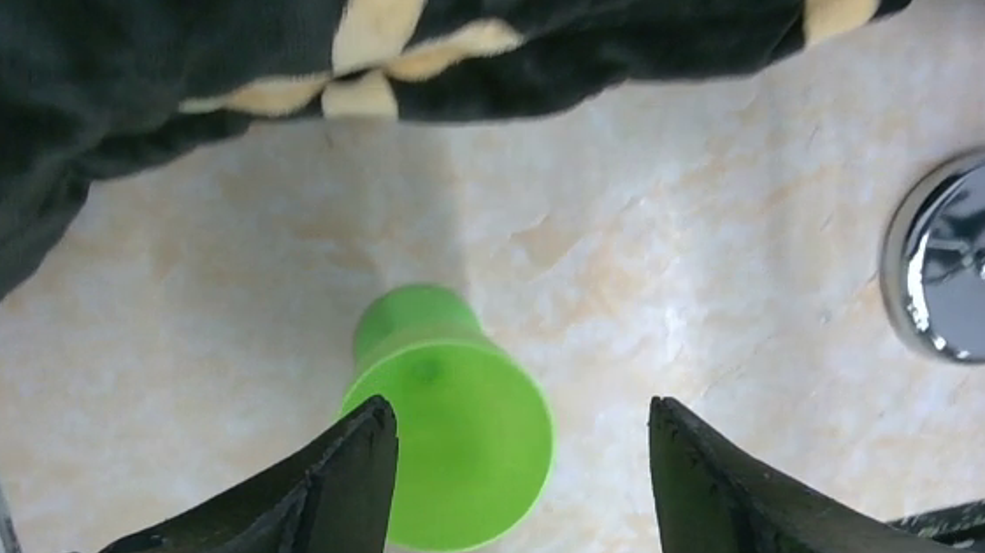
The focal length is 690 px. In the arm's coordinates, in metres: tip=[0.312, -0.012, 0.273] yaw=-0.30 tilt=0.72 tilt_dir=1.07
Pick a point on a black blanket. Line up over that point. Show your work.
Black blanket: at (127, 35)
Going straight down, the gripper lands at: (475, 324)
Error right in the picture ≈ -0.109 m
Error up in the picture ≈ 0.100 m
Picture right, in the arm's axes = (cos(yaw), sin(yaw)) = (cos(-0.30), sin(-0.30)) = (0.955, -0.296)
Picture up, in the arm's axes = (-sin(yaw), cos(yaw)) = (0.296, 0.955)
Move = error right × picture right + error up × picture up = -0.109 × (0.955, -0.296) + 0.100 × (0.296, 0.955) = (-0.074, 0.128) m
Target = tip + move = (0.312, -0.012) + (-0.074, 0.128) = (0.238, 0.116) m
Distance to move = √((-0.074)² + 0.128²) = 0.148 m
Lined up before moving (within 0.02 m)? 0.148 ≥ 0.02, so no
